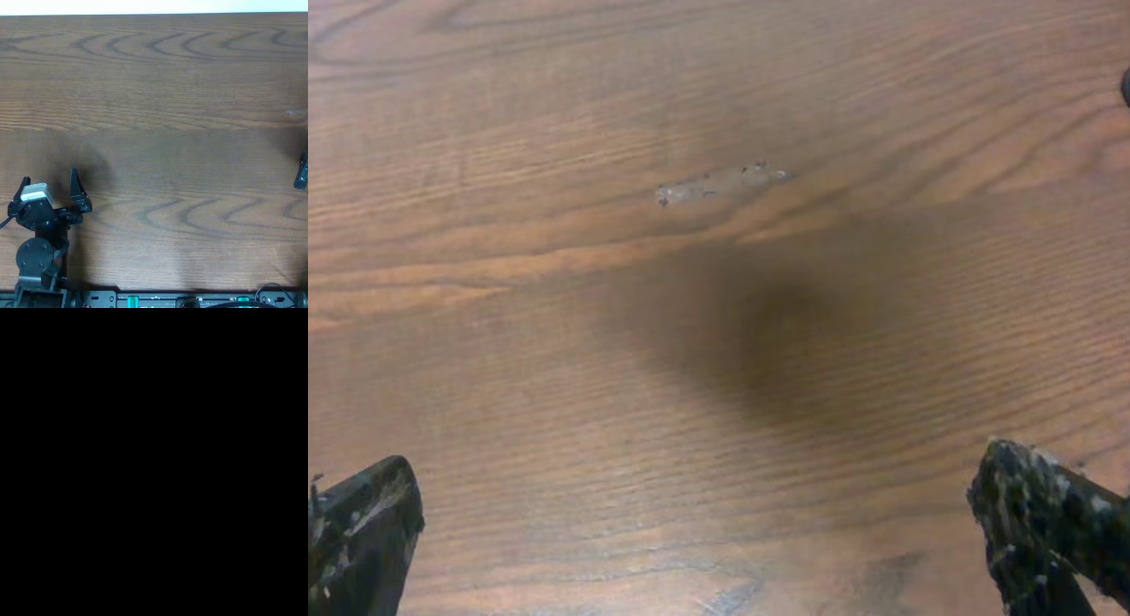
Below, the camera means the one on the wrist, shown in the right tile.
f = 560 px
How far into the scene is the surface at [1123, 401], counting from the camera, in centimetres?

I'd estimate 29.4 centimetres.

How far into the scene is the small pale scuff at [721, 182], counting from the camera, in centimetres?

I'd estimate 35.2 centimetres.

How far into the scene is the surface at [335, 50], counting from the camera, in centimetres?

I'd estimate 41.2 centimetres.

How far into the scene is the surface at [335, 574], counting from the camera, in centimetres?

I'd estimate 7.0 centimetres.

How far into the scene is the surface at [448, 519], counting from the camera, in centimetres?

I'd estimate 27.9 centimetres.

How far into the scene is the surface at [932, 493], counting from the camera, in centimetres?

I'd estimate 27.9 centimetres.

